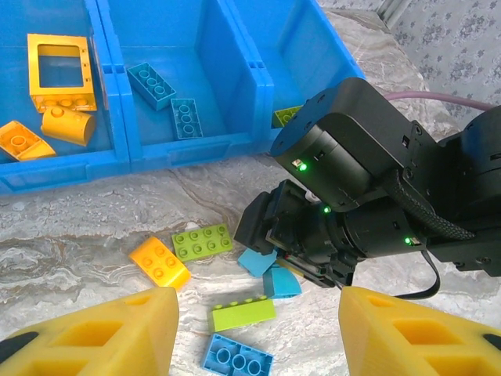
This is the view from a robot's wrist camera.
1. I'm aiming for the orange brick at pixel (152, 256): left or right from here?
left
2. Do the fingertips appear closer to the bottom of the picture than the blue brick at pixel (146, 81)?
yes
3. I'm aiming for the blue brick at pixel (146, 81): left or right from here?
left
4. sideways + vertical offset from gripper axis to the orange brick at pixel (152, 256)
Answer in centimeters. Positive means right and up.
(-10.7, -12.5)
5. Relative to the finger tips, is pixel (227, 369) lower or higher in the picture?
lower
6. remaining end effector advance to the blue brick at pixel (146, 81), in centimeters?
35.2
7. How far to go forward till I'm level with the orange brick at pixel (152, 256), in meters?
0.182
